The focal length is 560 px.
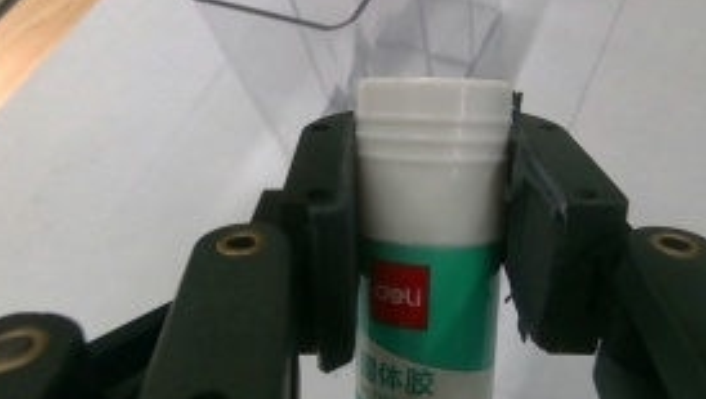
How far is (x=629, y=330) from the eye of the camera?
2.87 inches

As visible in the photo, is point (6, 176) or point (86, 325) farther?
point (6, 176)

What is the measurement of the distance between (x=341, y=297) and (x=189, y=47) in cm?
28.1

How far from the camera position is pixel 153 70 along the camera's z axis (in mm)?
325

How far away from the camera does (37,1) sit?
0.42 meters

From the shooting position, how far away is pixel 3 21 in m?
0.42

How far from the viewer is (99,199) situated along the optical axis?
28.3cm

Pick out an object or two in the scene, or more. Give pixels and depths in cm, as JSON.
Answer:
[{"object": "glue stick", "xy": [429, 292], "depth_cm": 9.9}]

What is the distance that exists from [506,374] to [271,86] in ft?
0.43

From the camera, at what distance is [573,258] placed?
0.262ft

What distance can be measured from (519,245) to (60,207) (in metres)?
0.26

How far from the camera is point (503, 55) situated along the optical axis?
0.901 feet

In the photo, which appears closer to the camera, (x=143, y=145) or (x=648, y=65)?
(x=648, y=65)

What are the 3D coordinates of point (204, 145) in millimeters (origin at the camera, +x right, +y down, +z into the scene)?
(-74, -27, 287)

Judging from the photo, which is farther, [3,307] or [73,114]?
[73,114]

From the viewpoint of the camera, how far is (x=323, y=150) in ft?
0.32

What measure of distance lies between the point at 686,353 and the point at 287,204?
5.4cm

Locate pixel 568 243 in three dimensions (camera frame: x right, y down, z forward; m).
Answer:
(0.031, 0.006, 0.079)
